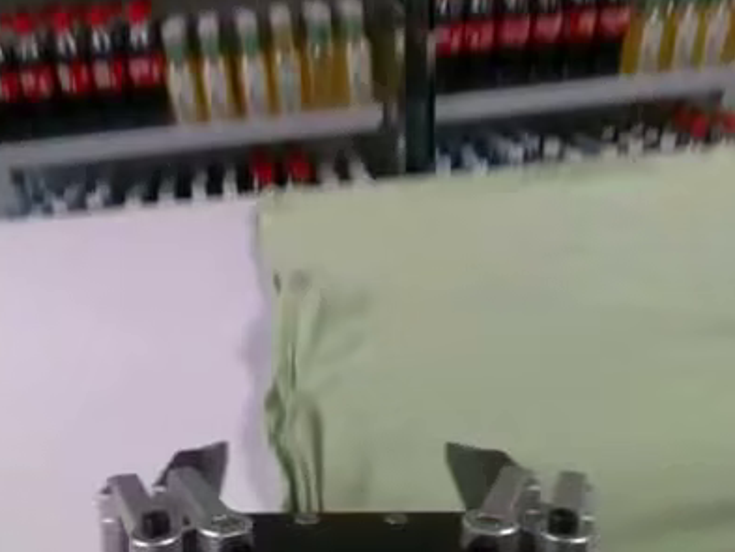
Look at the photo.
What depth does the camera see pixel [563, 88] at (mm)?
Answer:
around 1269mm
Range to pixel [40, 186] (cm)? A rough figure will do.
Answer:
around 122cm
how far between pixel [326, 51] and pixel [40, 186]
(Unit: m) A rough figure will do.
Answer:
around 0.64m
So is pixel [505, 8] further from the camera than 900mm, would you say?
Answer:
yes
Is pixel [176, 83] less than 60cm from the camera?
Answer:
no
